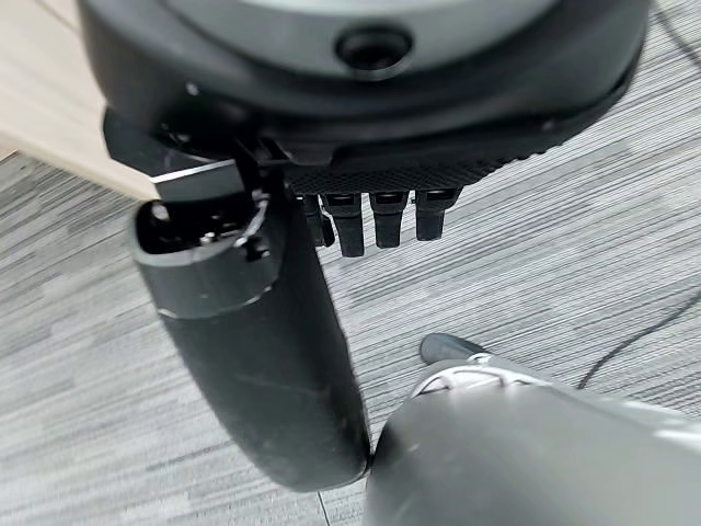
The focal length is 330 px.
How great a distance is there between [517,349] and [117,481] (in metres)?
0.820

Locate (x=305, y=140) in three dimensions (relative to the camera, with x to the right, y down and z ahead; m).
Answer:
(-0.007, -0.022, 0.055)

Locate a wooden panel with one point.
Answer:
[54, 110]

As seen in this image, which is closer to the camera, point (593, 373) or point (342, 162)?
point (342, 162)

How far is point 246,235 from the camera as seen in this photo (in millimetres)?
56

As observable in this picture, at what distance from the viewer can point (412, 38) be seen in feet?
0.144

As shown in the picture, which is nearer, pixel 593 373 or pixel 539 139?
pixel 539 139

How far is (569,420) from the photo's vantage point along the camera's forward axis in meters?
0.090

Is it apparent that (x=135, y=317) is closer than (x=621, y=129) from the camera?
No

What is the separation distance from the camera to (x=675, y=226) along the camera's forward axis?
0.525 meters

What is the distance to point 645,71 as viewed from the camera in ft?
1.831

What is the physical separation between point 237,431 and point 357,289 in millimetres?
532

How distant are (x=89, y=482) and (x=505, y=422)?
3.043ft

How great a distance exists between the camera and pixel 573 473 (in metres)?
0.072

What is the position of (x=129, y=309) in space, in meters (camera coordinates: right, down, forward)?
(-0.463, 0.074, 0.697)

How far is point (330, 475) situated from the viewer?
3.81 inches

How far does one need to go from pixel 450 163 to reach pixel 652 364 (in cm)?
65.3

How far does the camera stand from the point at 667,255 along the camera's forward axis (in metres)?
0.523
